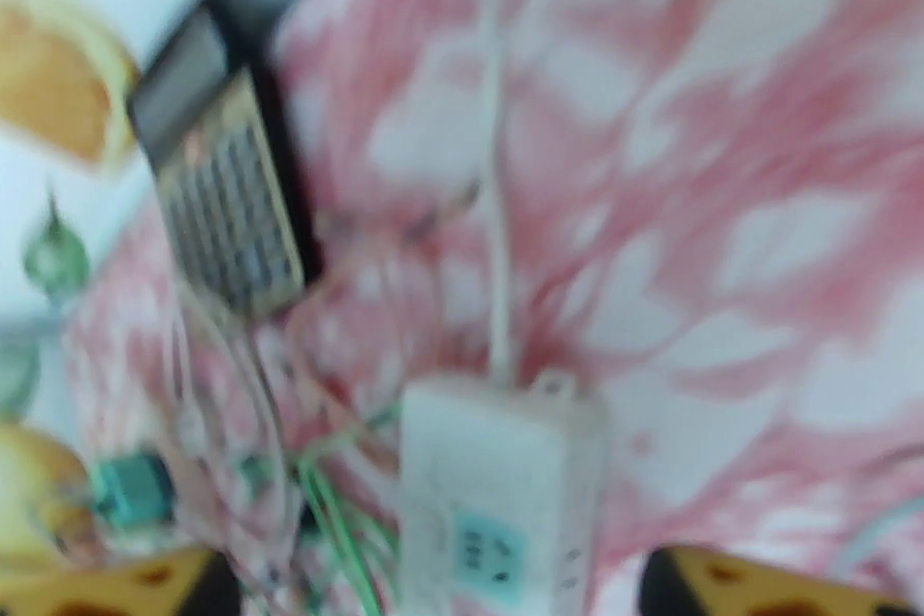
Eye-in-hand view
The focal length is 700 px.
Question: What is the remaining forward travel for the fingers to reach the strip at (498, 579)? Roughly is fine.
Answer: about 10 cm

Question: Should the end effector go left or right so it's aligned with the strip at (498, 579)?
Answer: right

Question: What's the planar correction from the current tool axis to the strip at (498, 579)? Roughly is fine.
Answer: 2 cm to the right, 13 cm down

